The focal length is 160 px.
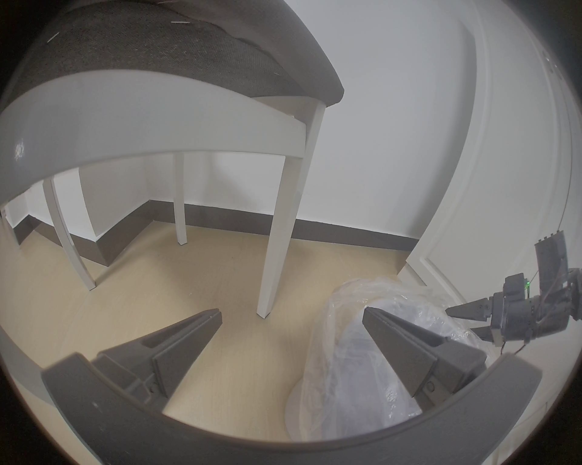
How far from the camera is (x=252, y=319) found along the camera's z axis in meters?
0.327

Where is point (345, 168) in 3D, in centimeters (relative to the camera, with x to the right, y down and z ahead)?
(19.6, -23.2, 52.3)

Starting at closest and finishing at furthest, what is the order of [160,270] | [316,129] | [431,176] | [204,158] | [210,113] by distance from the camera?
[210,113], [316,129], [160,270], [204,158], [431,176]

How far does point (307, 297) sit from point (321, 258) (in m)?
0.196

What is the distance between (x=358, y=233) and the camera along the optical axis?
694 millimetres

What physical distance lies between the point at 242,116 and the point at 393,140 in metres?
0.639

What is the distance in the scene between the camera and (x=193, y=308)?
30.5 centimetres

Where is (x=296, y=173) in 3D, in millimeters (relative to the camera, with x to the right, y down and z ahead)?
(7, -70, 179)

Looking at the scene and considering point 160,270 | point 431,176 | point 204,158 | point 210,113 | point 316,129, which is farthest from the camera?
point 431,176

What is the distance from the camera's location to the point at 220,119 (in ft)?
0.244

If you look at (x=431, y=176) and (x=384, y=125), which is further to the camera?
(x=431, y=176)

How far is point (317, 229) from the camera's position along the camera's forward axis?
2.143ft

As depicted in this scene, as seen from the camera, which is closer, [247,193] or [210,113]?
[210,113]

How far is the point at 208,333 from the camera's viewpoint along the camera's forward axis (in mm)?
77

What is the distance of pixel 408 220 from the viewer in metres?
0.700

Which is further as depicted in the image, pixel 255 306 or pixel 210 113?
pixel 255 306

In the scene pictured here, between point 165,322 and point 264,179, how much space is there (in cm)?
49.3

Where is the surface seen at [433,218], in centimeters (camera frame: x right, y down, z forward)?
(51.2, -4.9, 44.0)

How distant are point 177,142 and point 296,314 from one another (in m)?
0.403

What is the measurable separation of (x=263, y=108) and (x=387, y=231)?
2.642 ft

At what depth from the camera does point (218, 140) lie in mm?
83

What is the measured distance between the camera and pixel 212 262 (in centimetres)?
43.9

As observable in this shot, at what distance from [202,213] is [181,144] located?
550 millimetres
